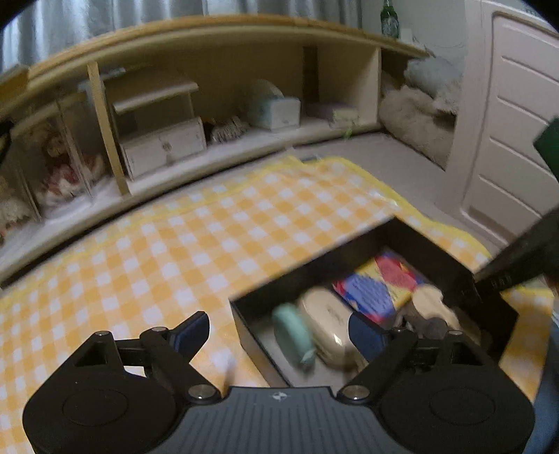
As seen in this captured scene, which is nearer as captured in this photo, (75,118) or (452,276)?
(452,276)

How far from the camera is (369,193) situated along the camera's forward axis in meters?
0.386

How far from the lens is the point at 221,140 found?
0.544m

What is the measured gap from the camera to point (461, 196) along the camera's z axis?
390 mm

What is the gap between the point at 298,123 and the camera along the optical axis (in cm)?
61.6

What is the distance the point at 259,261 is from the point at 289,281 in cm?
9.0

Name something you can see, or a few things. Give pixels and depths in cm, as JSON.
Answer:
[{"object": "box", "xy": [377, 279], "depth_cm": 25.9}]

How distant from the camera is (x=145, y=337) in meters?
0.091

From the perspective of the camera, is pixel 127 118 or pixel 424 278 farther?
pixel 127 118

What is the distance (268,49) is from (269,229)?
635mm

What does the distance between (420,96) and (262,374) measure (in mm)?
736

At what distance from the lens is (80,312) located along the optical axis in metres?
0.226

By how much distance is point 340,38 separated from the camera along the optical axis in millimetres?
448

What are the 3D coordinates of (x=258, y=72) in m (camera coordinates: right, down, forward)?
(-0.059, -0.541, 0.637)

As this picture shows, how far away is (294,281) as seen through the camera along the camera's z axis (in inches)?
8.59

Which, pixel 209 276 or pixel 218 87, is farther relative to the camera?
pixel 218 87

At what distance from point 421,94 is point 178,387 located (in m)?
0.786

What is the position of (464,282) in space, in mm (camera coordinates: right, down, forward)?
(182, 27, 209)
